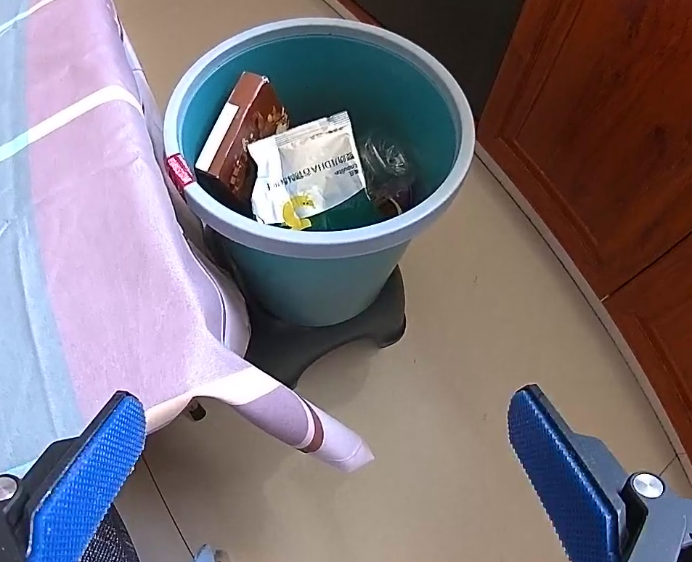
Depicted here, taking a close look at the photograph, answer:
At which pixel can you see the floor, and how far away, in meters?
(450, 441), 0.634 meters

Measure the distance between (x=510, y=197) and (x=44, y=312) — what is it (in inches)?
30.95

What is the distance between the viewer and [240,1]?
1.014 m

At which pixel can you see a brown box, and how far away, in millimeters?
[243, 132], 348 millimeters

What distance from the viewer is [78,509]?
0.068 m

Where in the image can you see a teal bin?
[327, 266]

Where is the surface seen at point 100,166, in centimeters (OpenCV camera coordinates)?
(-13.6, -6.3, 21.6)

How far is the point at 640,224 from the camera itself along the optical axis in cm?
51.0

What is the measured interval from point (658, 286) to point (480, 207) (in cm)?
35.8

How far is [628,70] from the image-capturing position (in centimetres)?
40.7

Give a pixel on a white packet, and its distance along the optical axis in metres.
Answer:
(308, 165), 0.370 metres

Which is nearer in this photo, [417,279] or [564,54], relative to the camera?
[564,54]

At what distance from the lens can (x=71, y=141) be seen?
0.725ft

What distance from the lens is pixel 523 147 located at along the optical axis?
0.659m

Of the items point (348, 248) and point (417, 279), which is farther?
point (417, 279)

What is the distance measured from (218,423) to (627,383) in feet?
2.313

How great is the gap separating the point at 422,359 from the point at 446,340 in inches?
1.97

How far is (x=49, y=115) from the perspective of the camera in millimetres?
233

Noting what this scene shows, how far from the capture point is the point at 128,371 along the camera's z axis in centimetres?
18.1

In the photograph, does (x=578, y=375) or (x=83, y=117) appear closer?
(x=83, y=117)

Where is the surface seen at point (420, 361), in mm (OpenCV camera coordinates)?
(115, 124, 675)
